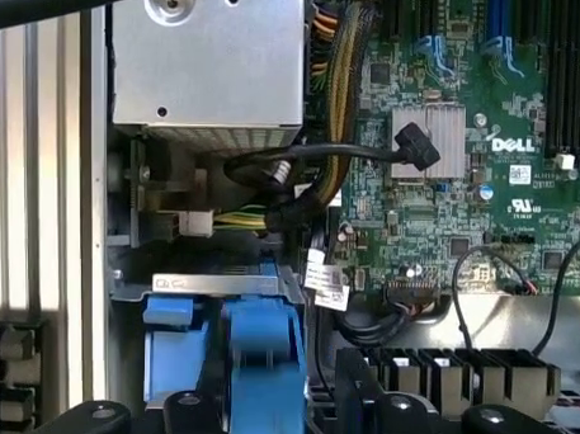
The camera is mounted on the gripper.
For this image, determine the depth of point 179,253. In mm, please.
212 mm.
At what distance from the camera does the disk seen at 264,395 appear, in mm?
156 mm.
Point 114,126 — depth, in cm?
16.5 cm.
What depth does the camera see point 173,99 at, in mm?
161 mm.
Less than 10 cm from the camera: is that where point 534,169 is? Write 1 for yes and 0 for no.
0
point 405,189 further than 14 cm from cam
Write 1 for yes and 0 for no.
1
